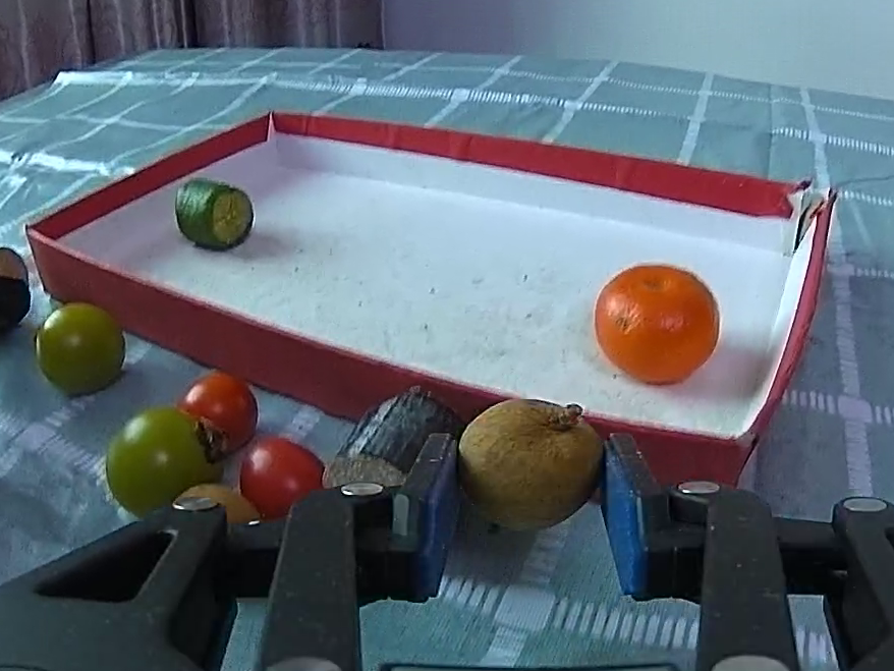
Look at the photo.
3D dist the orange at pixel 652,312 to the green tomato at pixel 80,344 (centimeters)	20.2
the orange at pixel 652,312 width across (centimeters)	4.3
range to the green tomato at pixel 80,344 (centimeters)	23.9
